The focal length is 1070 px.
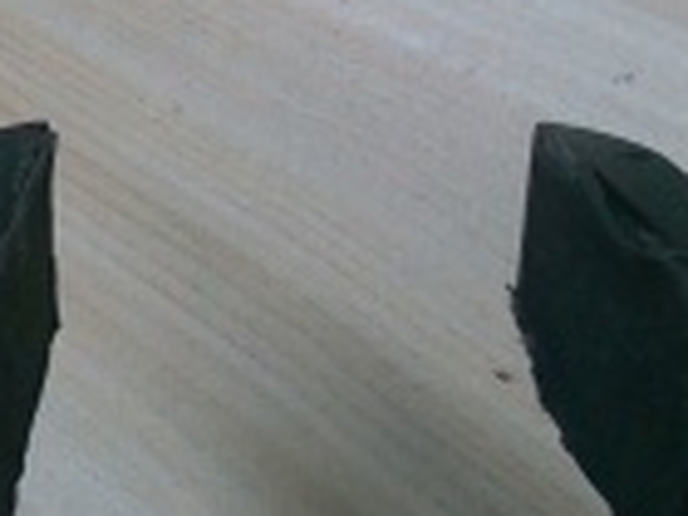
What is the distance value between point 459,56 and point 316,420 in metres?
0.06

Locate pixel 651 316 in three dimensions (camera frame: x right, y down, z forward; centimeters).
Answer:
(2.1, 0.4, 7.9)

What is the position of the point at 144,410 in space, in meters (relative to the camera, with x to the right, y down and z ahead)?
(-0.026, 0.020, 0.140)

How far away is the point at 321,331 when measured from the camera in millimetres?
141

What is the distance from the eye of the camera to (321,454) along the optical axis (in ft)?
0.44

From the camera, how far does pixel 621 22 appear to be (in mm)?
152

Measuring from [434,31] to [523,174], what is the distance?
0.087 feet

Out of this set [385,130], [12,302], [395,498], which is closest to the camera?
[12,302]

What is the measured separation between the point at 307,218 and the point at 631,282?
0.07 metres

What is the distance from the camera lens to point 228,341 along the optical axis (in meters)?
0.14

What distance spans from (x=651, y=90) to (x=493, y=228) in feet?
0.09

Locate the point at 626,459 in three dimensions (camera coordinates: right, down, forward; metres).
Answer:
(0.020, 0.015, 0.085)

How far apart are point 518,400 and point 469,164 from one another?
3.3cm

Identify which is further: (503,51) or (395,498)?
(503,51)

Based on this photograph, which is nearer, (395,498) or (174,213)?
(395,498)

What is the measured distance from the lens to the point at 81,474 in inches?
5.43

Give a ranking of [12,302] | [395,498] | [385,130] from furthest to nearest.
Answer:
[385,130] → [395,498] → [12,302]

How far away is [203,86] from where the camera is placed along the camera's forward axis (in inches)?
6.28

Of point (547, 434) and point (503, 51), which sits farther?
point (503, 51)

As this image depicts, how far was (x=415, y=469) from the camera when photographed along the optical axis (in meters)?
0.13

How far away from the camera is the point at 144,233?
0.15m

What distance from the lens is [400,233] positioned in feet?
0.47
